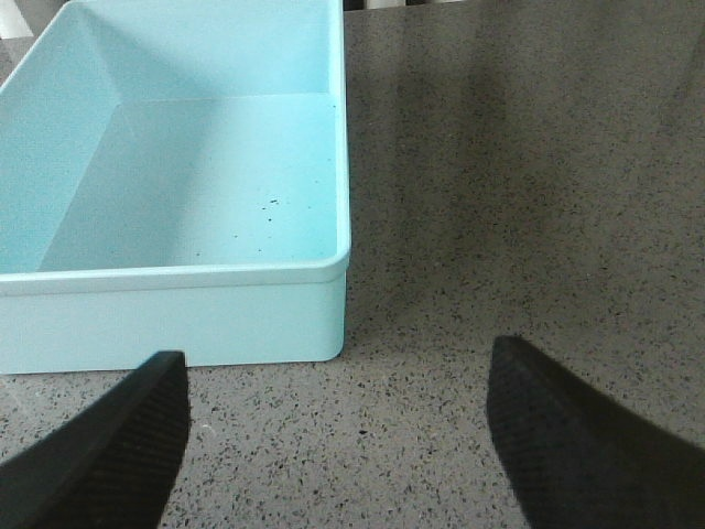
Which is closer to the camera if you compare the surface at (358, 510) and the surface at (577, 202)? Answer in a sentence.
Between the surface at (358, 510) and the surface at (577, 202), the one more in the foreground is the surface at (358, 510).
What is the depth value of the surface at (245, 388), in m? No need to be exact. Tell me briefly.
The scene depth at the surface at (245, 388) is 0.32 m.
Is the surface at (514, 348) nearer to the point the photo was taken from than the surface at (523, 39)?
yes
